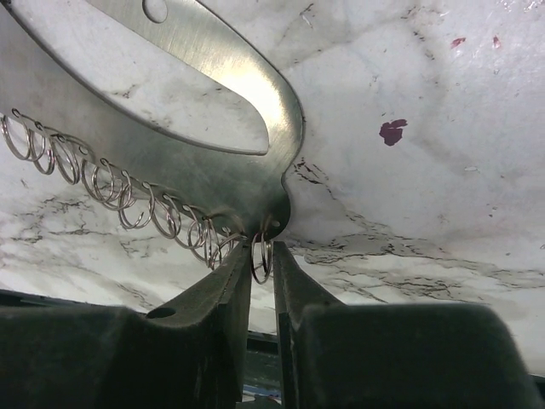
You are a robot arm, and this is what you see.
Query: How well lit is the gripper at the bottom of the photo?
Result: Dark and in shadow
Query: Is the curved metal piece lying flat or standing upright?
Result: Lying flat
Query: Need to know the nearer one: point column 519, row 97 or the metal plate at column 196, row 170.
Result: point column 519, row 97
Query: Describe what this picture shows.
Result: A dark two-fingered gripper is at a small metal ring on the end of a curved flat metal piece, which has a row of rings along its edge and lies on a white marble-patterned surface.
